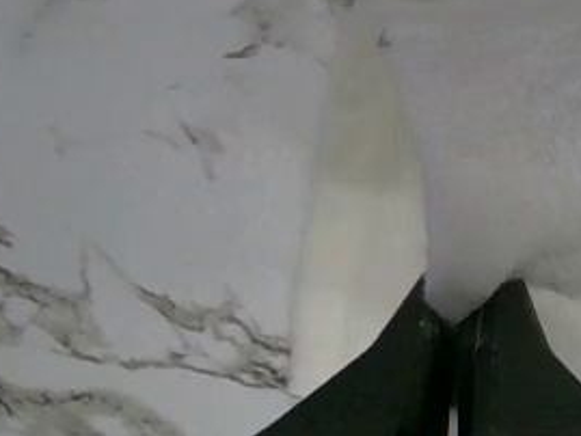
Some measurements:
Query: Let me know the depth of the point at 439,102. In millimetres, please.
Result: 239 millimetres
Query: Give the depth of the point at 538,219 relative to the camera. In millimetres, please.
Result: 231 millimetres
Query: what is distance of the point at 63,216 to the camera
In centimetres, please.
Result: 28.7 centimetres
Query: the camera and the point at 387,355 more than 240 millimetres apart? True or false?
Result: false
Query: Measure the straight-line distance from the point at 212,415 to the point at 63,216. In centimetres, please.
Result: 7.1 centimetres
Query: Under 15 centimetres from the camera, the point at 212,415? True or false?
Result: false
